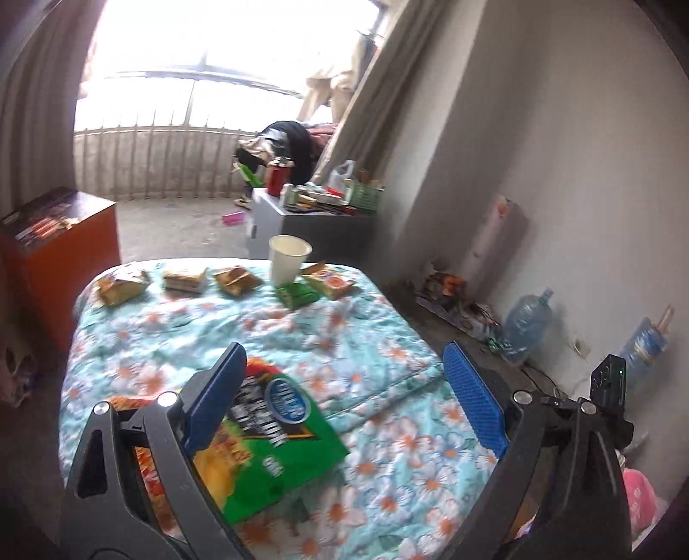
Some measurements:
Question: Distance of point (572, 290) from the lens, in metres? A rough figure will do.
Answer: It's 1.2 metres away.

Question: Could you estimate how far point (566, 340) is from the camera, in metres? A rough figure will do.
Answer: Estimated at 1.2 metres.

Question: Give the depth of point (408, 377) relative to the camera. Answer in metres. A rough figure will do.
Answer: Somewhere near 0.4 metres.

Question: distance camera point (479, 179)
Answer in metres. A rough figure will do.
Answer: The depth is 1.6 metres.

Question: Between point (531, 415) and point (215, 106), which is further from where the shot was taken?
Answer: Point (215, 106) is deeper.

